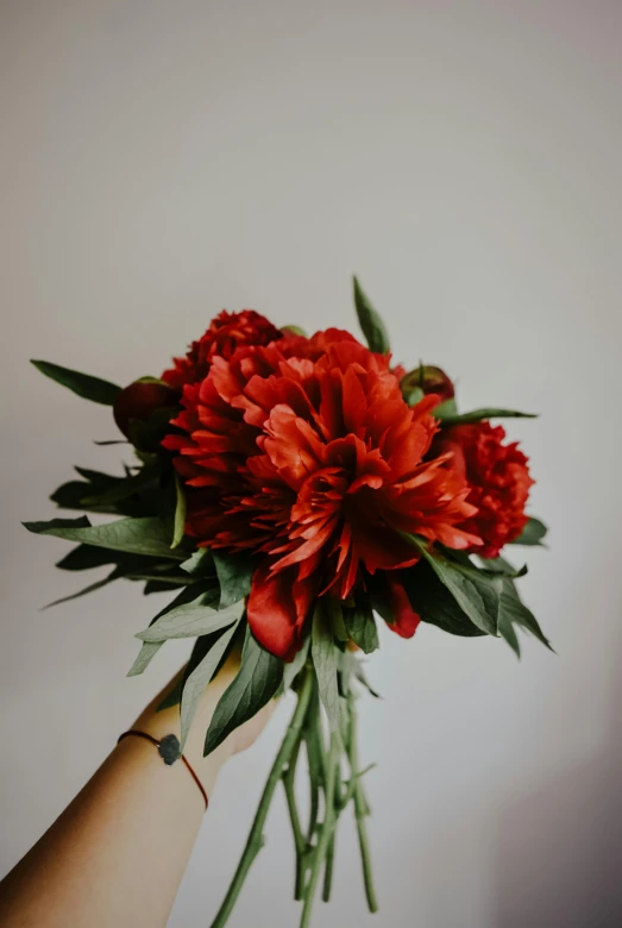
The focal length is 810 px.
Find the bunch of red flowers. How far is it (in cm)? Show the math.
Pixel: (331, 471)
Opposite edges: (163, 378), (506, 543)
Apparent span = sqrt((506 - 163)**2 + (543 - 378)**2) = 381 px
Real span ~ 19.5 cm
Depth = focal length * real span / apparent span = 810 * 19.5 / 381 = 41.5 cm
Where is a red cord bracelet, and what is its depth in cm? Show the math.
Pixel: (168, 753)
Opposite edges: (130, 728), (208, 800)
Apparent span = sqrt((208 - 130)**2 + (800 - 728)**2) = 106 px
Real span ~ 5.8 cm
Depth = focal length * real span / apparent span = 810 * 5.8 / 106 = 44.3 cm
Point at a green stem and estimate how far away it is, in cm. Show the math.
Pixel: (266, 801)
Opposite edges: (219, 927), (312, 670)
Apparent span = sqrt((312 - 219)**2 + (927 - 670)**2) = 273 px
Real span ~ 16.5 cm
Depth = focal length * real span / apparent span = 810 * 16.5 / 273 = 49.0 cm
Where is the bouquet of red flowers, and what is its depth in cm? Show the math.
Pixel: (302, 537)
Opposite edges: (264, 318), (374, 908)
Apparent span = sqrt((374 - 264)**2 + (908 - 318)**2) = 600 px
Real span ~ 31.3 cm
Depth = focal length * real span / apparent span = 810 * 31.3 / 600 = 42.3 cm
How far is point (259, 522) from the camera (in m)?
0.426
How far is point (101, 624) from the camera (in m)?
0.662
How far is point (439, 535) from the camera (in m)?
0.406
